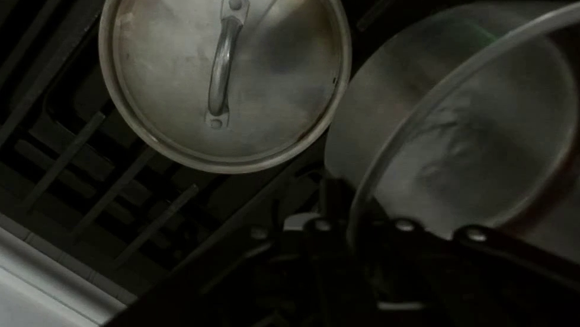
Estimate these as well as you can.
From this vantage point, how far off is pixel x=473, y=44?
about 12.7 cm
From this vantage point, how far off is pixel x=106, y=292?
about 47.1 cm
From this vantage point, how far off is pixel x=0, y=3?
about 31.1 cm
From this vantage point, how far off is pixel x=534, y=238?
about 23.2 cm
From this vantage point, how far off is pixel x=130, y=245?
about 42.8 cm
